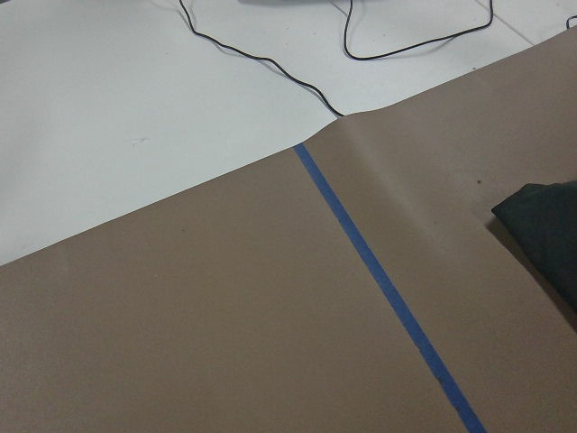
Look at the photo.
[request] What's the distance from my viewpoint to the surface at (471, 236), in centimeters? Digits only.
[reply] 33.8
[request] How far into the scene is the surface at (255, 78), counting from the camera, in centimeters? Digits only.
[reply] 62.0
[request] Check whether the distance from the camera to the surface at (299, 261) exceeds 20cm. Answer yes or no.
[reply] yes
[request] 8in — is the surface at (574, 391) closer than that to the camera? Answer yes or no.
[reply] no
